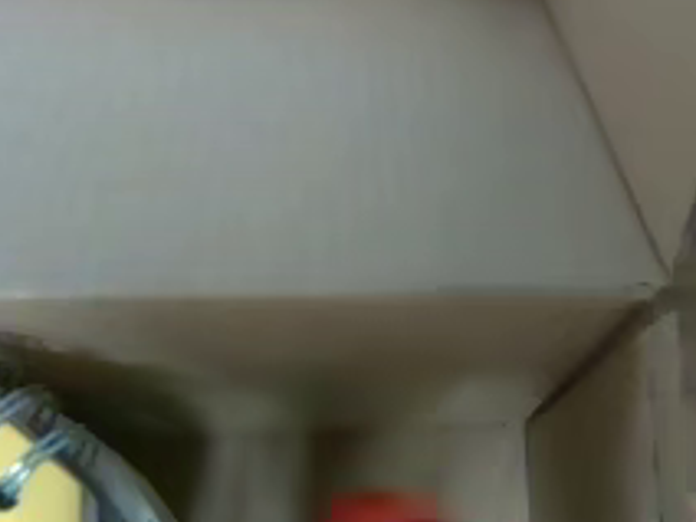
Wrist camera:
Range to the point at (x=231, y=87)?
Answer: 7.9 inches
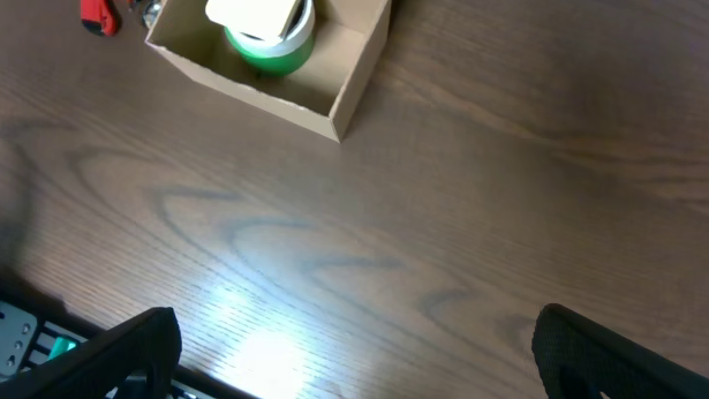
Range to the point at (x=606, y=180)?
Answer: 16.4 inches
